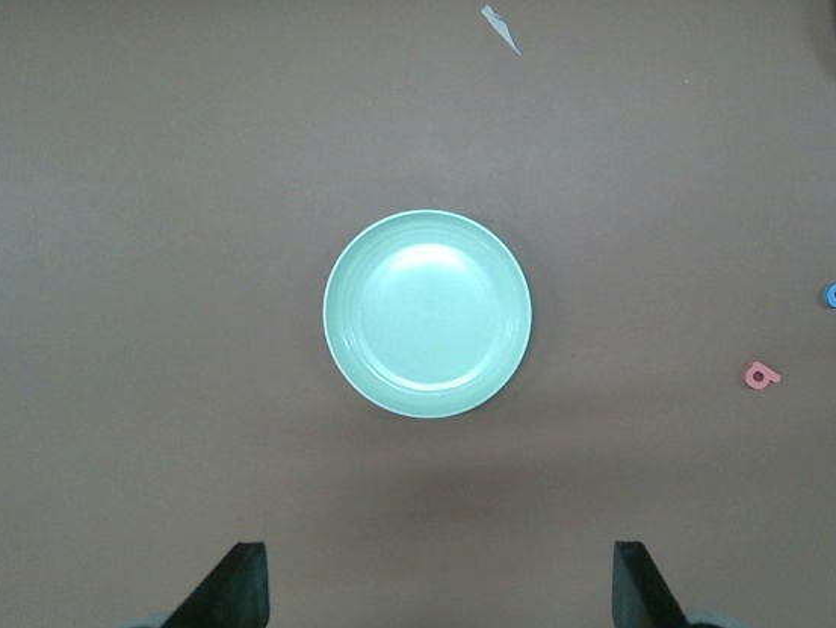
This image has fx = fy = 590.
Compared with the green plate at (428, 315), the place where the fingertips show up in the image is lower.
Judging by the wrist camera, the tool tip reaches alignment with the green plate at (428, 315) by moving up.
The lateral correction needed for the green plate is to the left.
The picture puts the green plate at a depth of 22.5 in.
